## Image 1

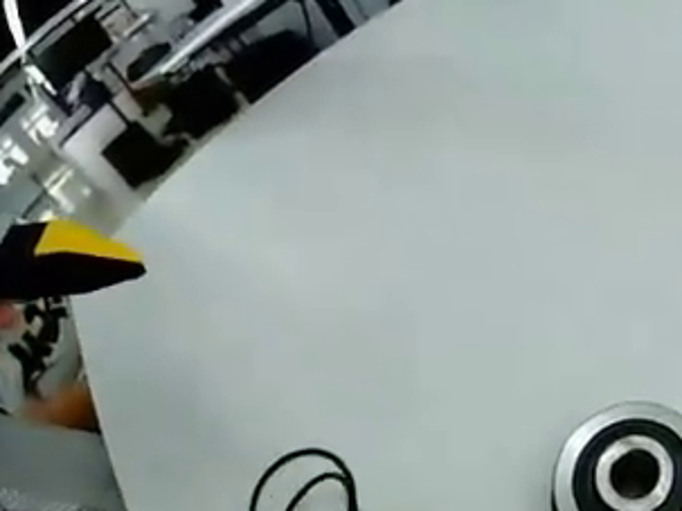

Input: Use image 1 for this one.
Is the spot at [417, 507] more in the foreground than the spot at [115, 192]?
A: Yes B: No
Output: A: Yes
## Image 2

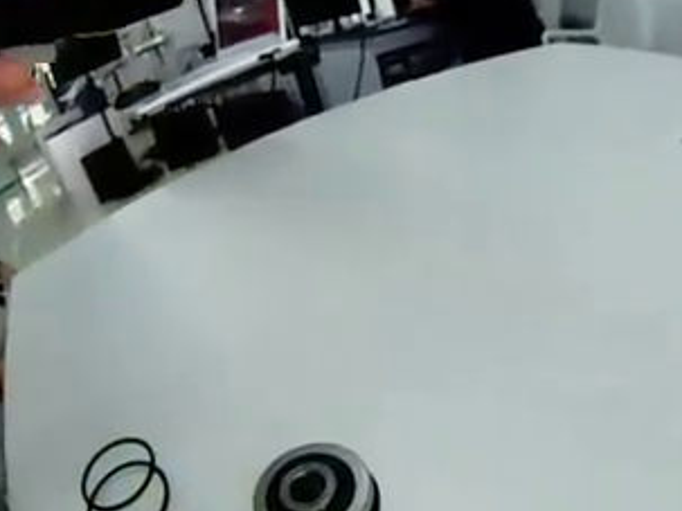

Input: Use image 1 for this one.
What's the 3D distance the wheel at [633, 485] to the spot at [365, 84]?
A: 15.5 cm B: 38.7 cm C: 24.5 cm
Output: B: 38.7 cm
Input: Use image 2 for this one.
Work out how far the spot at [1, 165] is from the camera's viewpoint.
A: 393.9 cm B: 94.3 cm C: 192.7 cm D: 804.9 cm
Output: A: 393.9 cm
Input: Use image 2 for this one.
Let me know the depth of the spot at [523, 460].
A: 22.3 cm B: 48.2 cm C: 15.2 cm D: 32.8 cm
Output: C: 15.2 cm
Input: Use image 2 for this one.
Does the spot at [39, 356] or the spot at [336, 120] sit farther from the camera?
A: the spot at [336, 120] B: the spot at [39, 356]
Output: A: the spot at [336, 120]
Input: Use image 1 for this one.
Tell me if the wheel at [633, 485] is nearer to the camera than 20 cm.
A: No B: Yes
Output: B: Yes
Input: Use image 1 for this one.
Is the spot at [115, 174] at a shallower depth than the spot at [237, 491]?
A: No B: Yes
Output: A: No
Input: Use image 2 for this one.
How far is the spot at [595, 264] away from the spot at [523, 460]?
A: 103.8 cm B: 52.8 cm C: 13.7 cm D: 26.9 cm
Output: C: 13.7 cm
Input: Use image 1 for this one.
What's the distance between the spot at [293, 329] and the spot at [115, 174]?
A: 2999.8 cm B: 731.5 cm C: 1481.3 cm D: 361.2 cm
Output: D: 361.2 cm
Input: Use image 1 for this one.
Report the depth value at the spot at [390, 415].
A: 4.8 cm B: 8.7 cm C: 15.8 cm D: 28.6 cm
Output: C: 15.8 cm
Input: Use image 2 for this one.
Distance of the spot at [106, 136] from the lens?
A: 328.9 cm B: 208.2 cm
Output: A: 328.9 cm
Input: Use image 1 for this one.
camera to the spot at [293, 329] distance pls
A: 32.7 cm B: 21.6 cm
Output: B: 21.6 cm
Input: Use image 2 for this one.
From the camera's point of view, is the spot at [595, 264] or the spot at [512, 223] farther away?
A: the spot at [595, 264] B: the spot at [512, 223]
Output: B: the spot at [512, 223]
